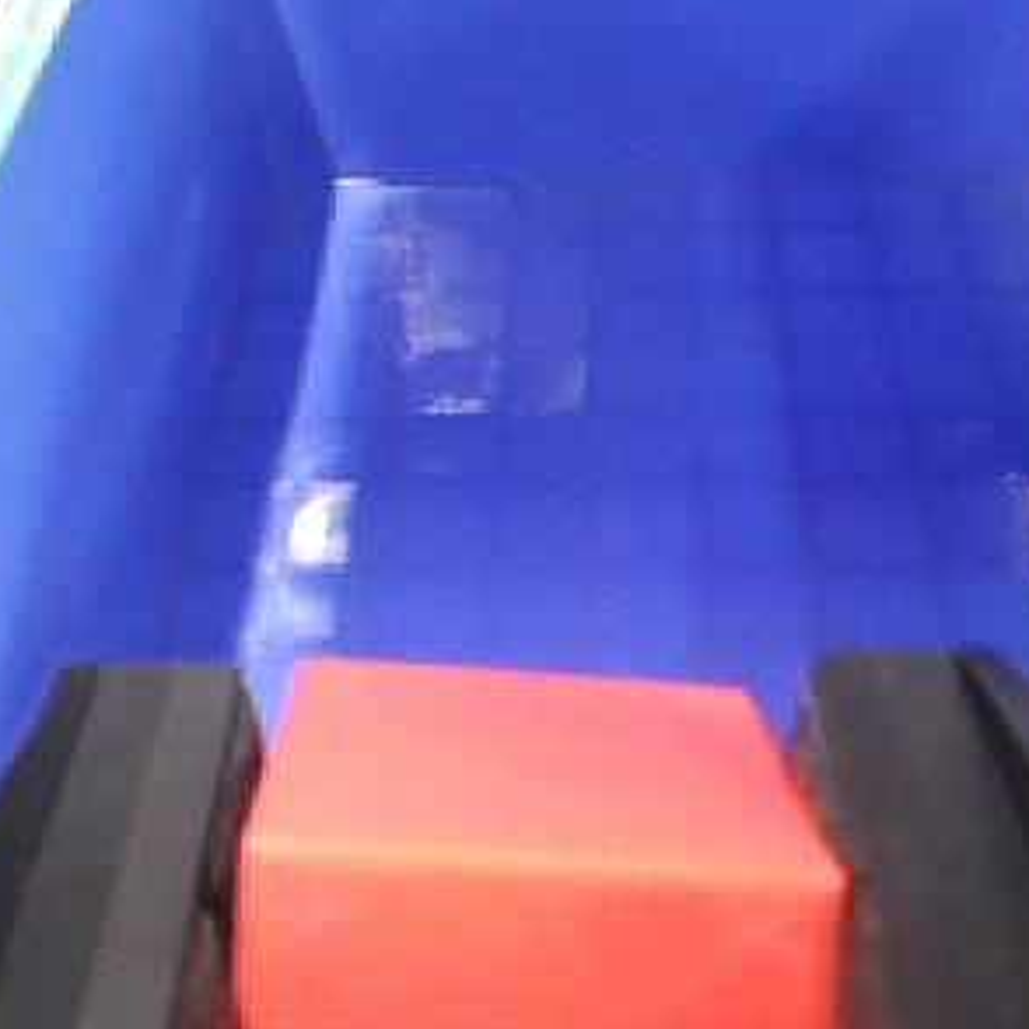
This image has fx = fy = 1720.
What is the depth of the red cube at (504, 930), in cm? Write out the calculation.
Real span ≈ 3.2 cm
Edge pixels: (239, 930), (841, 930)
Span in the image = 841 - 239 = 602 px
Depth = focal length · real span / span in the image = 1720 · 3.2 / 602 = 9.1 cm
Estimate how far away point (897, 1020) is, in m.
0.08
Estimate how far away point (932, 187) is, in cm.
62.5
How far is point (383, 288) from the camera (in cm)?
60.1
